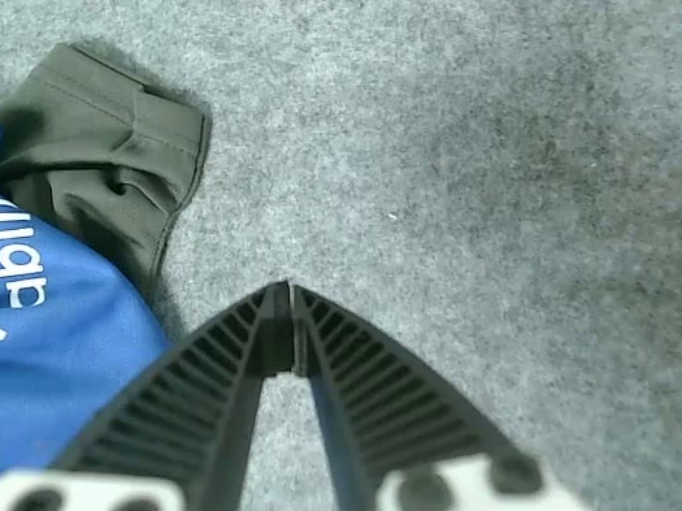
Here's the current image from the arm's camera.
If you stood opposite the camera facing the lens, which side is the crumpled blue shirt at (16,330) on, right or left?
Answer:
Right.
Would cropping away the left half of the photo leave the dark olive shirt at (107,165) in it?
Answer:
No.
